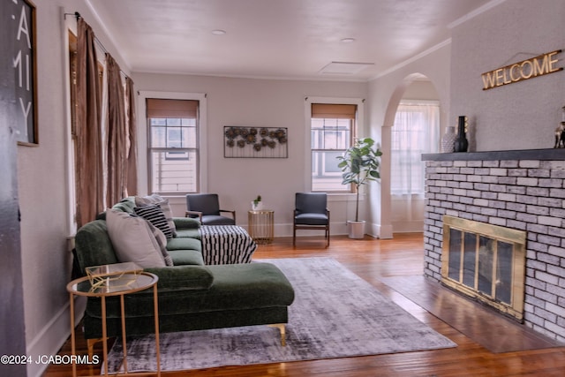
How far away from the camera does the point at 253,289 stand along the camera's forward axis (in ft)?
9.32

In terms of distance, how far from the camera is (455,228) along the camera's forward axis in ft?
13.8

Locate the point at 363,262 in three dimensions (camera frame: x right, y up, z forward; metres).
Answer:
(1.03, -0.94, 5.43)

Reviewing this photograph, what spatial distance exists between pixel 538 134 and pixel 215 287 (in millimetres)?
2751

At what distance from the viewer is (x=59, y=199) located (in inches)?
118

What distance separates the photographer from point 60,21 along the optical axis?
120 inches

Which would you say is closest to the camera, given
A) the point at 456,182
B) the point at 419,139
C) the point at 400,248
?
the point at 456,182

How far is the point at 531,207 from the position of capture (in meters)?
3.25

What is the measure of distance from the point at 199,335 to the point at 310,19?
3.09m

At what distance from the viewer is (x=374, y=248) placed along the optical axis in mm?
6336

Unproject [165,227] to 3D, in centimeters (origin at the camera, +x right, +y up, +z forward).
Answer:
(-123, -41, 451)

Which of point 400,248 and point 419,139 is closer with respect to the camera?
point 400,248

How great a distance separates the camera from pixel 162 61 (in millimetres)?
6051

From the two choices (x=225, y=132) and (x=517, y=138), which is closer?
(x=517, y=138)

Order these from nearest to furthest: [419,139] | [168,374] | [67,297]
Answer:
[168,374]
[67,297]
[419,139]

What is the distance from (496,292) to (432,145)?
445 cm

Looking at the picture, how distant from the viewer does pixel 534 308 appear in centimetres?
322

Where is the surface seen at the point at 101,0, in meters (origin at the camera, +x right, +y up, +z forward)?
(-1.60, 1.66, 3.78)

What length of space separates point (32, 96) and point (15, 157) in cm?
191

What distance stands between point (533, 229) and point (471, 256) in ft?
2.60

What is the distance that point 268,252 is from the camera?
610 centimetres

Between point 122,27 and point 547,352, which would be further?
point 122,27

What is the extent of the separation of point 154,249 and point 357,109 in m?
5.40
